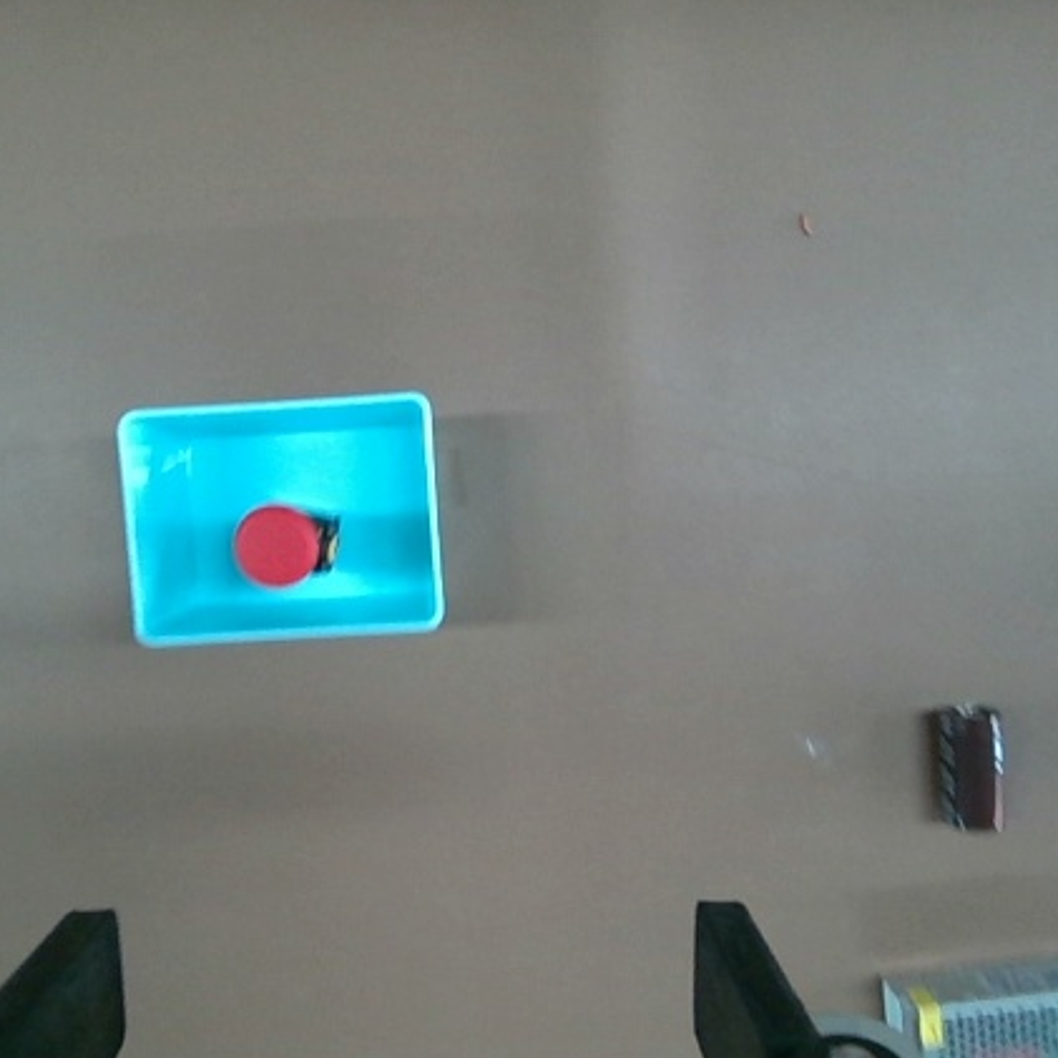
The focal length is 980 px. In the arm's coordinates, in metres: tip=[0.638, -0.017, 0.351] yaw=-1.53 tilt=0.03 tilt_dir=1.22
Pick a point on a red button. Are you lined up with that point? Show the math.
Red button: at (275, 544)
Going straight down, the gripper lands at: (474, 626)
Gap right in the picture ~ -0.086 m
Gap up in the picture ~ 0.051 m
Picture right, in the arm's axes = (cos(yaw), sin(yaw)) = (cos(-1.53), sin(-1.53)) = (0.041, -0.999)
Picture up, in the arm's axes = (-sin(yaw), cos(yaw)) = (0.999, 0.041)
Move = gap right * picture right + gap up * picture up = -0.086 * (0.041, -0.999) + 0.051 * (0.999, 0.041) = (0.047, 0.088) m
Target = tip + move = (0.638, -0.017) + (0.047, 0.088) = (0.685, 0.071) m
Length of the move = sqrt(0.047**2 + 0.088**2) = 0.100 m
Lined up (within 0.02 m)? 0.100 >= 0.02, so no
